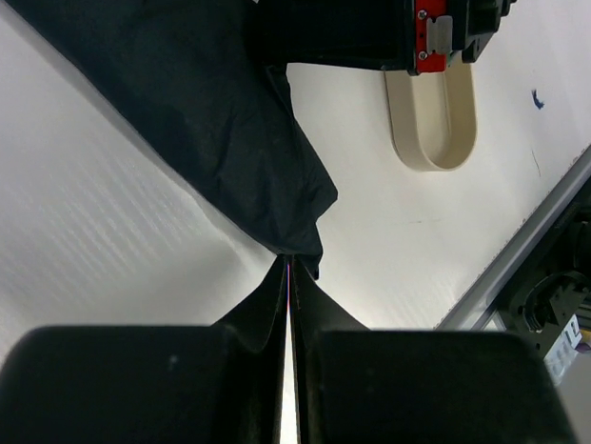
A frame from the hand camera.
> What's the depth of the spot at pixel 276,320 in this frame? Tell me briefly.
The depth of the spot at pixel 276,320 is 3 in.
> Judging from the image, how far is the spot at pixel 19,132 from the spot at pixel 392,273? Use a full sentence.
The direct distance between the spot at pixel 19,132 and the spot at pixel 392,273 works out to 7 in.
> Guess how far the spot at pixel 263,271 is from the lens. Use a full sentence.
The spot at pixel 263,271 lies at roughly 7 in from the camera.
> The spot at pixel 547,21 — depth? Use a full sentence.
The range from the camera to the spot at pixel 547,21 is 11 in.
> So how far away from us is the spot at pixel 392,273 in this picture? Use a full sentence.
The spot at pixel 392,273 has a depth from the camera of 9 in.
